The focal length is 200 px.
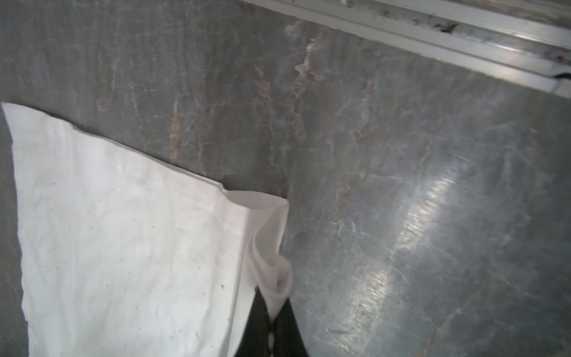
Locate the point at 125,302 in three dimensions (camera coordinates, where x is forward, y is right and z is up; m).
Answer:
(0.256, -0.190, -0.148)

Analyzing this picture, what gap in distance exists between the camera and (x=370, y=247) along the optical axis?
14.8 centimetres

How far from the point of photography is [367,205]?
0.144m

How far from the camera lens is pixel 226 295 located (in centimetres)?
20.0

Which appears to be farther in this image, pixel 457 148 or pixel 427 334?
pixel 427 334

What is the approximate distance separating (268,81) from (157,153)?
129 millimetres

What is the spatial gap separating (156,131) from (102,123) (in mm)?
76

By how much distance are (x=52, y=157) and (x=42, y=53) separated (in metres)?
0.113

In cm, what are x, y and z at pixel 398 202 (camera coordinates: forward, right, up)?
(13.7, 8.6, -1.5)

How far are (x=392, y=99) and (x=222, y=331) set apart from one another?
0.821 ft

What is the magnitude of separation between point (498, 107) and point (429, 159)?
0.134 feet

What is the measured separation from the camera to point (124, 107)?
0.663ft

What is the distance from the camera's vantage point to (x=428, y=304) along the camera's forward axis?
0.466ft

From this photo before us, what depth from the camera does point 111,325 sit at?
27.6 centimetres

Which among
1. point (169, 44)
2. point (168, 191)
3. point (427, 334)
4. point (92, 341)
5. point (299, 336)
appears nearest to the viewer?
point (299, 336)

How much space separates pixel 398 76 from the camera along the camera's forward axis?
12.5 centimetres

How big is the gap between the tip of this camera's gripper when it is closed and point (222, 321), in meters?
0.154

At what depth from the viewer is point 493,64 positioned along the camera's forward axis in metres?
0.111

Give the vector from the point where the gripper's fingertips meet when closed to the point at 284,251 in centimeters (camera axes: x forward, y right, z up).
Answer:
(7.7, 1.0, -0.8)

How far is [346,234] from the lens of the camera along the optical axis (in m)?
0.153

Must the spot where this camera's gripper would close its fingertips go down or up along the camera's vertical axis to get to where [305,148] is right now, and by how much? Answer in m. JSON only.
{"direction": "up", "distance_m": 0.072}

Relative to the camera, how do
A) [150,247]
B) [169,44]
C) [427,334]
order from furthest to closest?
[150,247]
[169,44]
[427,334]

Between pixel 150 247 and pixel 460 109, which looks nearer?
pixel 460 109

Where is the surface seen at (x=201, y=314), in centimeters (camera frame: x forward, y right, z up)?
(21.6, -7.7, -13.7)

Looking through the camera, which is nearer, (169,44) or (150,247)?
(169,44)

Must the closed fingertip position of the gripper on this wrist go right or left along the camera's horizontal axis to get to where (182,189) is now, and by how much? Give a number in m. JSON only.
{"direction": "left", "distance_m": 0.088}
